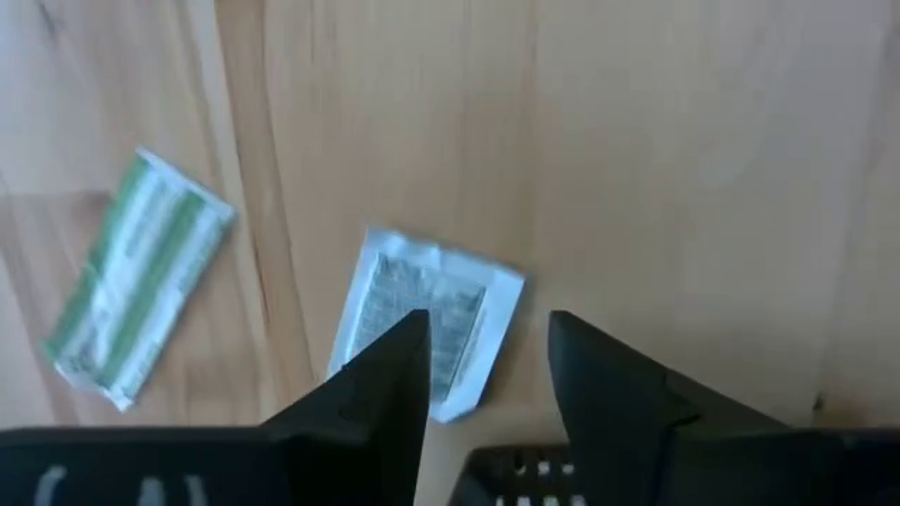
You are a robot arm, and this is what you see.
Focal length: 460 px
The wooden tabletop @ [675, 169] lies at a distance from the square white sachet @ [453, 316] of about 8 cm.
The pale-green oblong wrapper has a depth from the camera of 15 cm.
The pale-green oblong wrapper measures 3 cm across.
